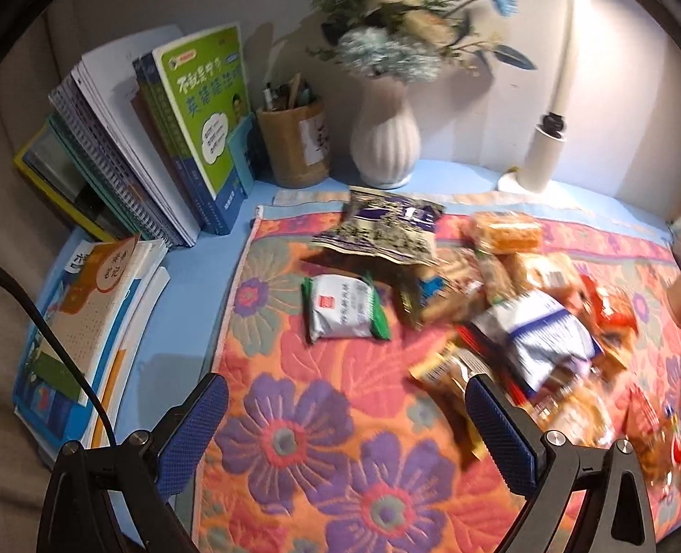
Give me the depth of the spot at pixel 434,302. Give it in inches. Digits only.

8.7

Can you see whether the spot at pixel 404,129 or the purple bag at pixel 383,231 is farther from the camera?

spot at pixel 404,129

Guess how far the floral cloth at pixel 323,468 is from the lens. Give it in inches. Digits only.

7.0

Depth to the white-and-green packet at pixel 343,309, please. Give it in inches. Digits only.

9.3

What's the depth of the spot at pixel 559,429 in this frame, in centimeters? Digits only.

14.2

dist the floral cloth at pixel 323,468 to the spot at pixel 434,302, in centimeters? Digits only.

15.6

